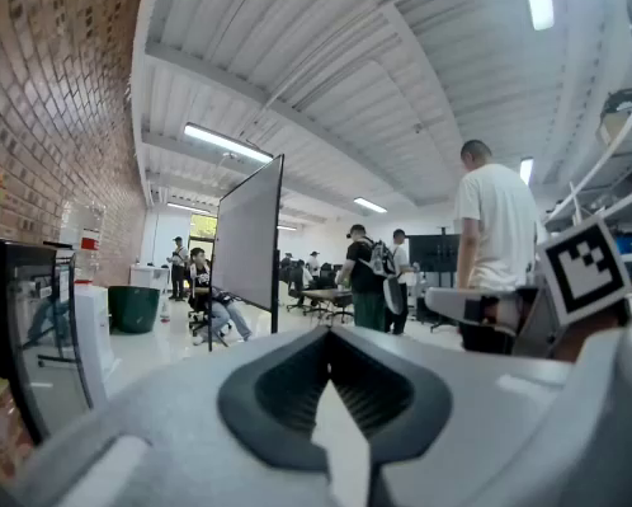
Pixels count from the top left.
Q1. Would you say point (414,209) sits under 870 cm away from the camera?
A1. yep

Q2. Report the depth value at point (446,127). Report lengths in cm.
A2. Maybe 173.7 cm.

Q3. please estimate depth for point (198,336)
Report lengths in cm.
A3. I'd say 207.4 cm.

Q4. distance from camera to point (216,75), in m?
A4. Estimated at 1.113 m.

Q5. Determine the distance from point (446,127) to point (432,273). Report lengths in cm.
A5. That's roughly 220.5 cm.

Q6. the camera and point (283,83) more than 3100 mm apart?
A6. nope

